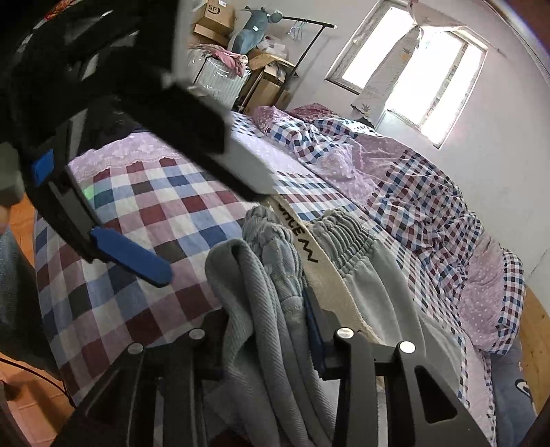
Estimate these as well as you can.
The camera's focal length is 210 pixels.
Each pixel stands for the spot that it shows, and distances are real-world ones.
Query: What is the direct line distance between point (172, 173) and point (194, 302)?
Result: around 7.0 inches
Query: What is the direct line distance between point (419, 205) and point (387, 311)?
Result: around 29.8 inches
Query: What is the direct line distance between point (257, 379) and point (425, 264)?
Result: around 27.9 inches
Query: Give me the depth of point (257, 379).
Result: around 3.0 inches
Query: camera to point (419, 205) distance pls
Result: around 27.0 inches
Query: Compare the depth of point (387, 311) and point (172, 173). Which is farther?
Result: point (172, 173)
